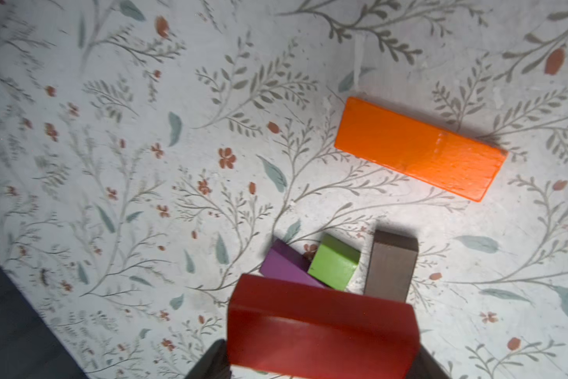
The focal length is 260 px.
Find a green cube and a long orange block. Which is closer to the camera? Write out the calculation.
Green cube: pixel (333, 261), depth ≈ 19.2 cm
Long orange block: pixel (421, 146), depth ≈ 14.7 cm
Depths: 14.7 < 19.2
Closer to the camera: long orange block
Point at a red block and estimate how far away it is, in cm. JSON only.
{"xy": [320, 333], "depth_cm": 8.1}
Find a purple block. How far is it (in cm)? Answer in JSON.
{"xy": [286, 268], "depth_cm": 20.7}
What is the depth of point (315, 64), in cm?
16.2
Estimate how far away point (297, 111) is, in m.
0.18
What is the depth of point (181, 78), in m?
0.19
